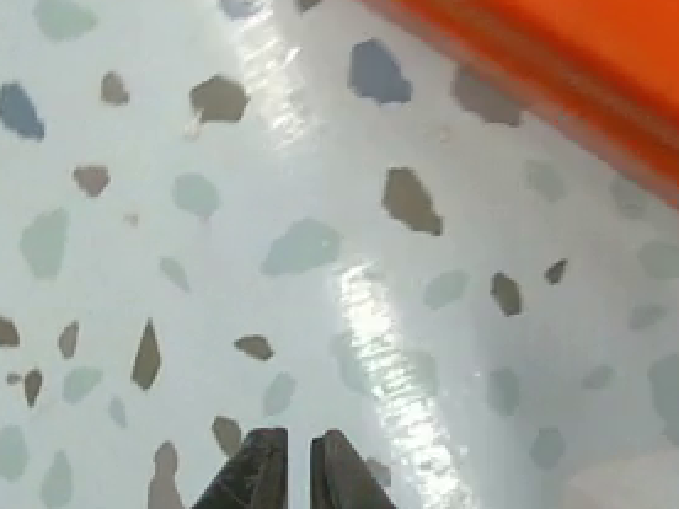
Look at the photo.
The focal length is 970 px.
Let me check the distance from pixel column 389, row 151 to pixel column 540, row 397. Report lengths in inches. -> 2.7
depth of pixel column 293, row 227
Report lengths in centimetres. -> 24.4
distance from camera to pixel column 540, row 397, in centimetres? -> 22.4
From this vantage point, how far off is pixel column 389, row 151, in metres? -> 0.238
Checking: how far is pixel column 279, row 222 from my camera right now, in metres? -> 0.245
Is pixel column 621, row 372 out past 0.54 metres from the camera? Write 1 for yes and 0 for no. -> 0
